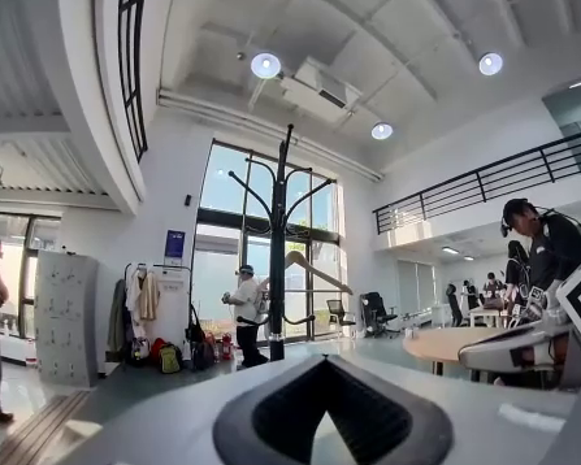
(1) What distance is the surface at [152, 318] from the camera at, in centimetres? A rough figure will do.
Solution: 253 cm
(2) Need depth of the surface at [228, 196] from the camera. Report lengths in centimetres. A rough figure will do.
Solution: 422 cm
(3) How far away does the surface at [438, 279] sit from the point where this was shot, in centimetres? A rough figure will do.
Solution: 565 cm
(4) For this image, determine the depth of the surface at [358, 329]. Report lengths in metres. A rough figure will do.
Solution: 4.48 m
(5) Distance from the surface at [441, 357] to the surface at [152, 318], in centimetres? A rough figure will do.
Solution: 345 cm
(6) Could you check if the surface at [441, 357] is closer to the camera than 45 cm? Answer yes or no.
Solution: no
